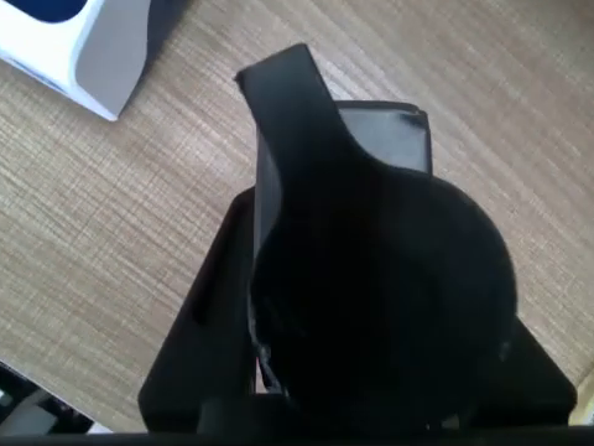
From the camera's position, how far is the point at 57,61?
11.4cm

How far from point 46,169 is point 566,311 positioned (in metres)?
0.234

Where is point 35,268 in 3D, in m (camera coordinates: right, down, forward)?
(-0.105, 0.018, 0.159)

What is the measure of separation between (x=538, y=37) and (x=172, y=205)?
0.572 feet

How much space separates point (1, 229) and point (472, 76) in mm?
205

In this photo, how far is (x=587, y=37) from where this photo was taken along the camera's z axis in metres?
0.181

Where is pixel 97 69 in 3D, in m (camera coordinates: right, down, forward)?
(-0.065, -0.049, 0.128)

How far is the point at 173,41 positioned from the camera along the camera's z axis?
16.0 centimetres

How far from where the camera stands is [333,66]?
16.8 centimetres

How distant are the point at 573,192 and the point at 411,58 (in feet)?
0.315

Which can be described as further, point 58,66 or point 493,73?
point 493,73

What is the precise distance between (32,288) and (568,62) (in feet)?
0.814

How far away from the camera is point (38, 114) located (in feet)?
0.509

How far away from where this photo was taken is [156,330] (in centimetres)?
16.7

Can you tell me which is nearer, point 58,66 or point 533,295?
point 58,66

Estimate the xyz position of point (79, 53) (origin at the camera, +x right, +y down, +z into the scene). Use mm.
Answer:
(-64, -49, 116)

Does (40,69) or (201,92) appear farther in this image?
(201,92)

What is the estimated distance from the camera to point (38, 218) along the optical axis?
15.8cm

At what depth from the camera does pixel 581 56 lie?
7.11 inches

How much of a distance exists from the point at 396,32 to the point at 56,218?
6.28 inches

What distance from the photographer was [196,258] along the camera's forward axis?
167 mm
